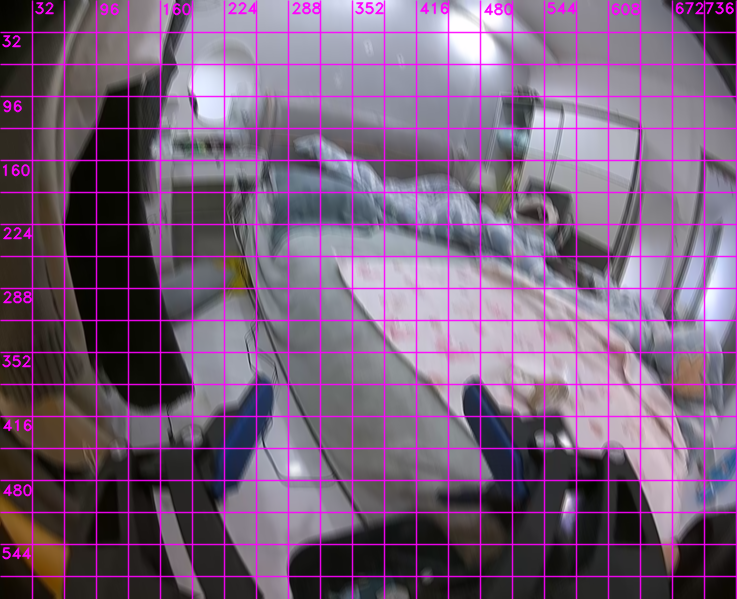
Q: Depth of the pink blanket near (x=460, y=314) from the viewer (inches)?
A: 20.7
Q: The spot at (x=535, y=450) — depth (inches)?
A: 2.7
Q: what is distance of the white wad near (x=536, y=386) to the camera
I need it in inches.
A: 12.2
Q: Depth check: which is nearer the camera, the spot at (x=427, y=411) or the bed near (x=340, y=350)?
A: spot at (x=427, y=411)
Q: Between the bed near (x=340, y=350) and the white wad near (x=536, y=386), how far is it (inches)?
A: 13.0
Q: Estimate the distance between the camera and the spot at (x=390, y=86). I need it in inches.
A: 63.3
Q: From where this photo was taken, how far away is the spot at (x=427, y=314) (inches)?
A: 19.7
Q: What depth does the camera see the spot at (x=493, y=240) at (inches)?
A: 34.4
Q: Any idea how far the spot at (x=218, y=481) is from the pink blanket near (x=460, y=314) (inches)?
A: 20.3
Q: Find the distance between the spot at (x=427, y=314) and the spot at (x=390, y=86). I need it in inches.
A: 76.7
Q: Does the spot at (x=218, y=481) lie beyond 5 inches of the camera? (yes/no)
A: No.
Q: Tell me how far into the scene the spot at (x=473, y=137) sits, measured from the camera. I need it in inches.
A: 85.5
